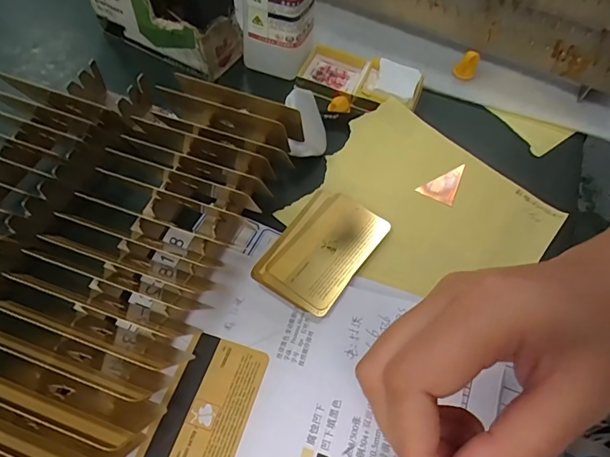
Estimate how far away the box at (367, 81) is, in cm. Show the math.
Opposite edges: (305, 61), (417, 99)
True size: about 10.8 cm
Apparent size = sqrt((417 - 305)^2 + (99 - 61)^2) = 118 px
Focal length: about 440 px
Distance = focal length * true size / apparent size = 440 * 10.8 / 118 = 40.3 cm
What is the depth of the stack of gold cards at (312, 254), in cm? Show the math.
Opposite edges: (356, 203), (283, 298)
True size: about 8.5 cm
Apparent size = sqrt((356 - 283)^2 + (298 - 203)^2) = 120 px
Distance = focal length * true size / apparent size = 440 * 8.5 / 120 = 31.2 cm
